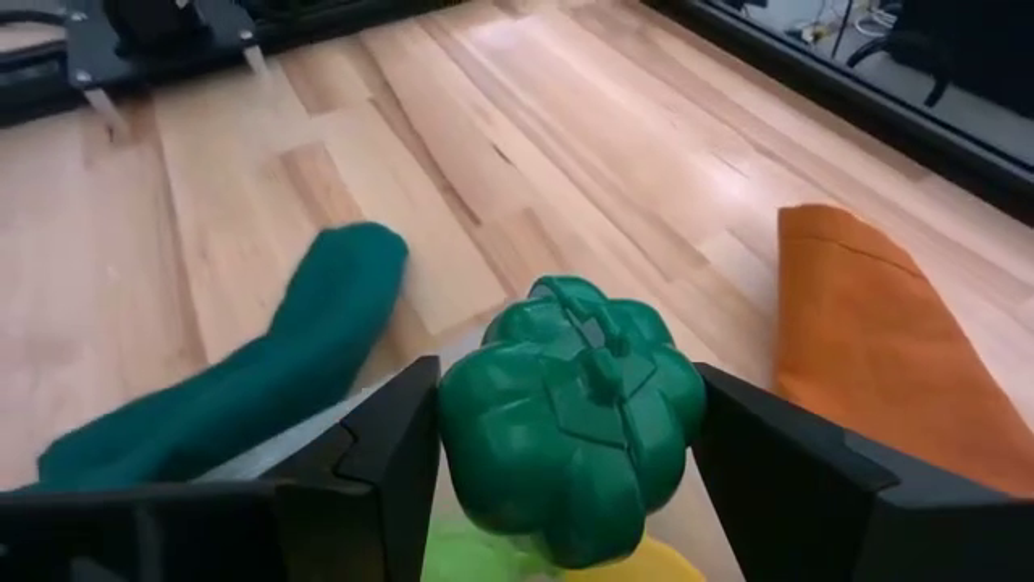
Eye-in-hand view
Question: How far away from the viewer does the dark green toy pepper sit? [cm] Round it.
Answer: ~8 centimetres.

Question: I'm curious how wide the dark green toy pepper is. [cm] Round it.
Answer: ~4 centimetres.

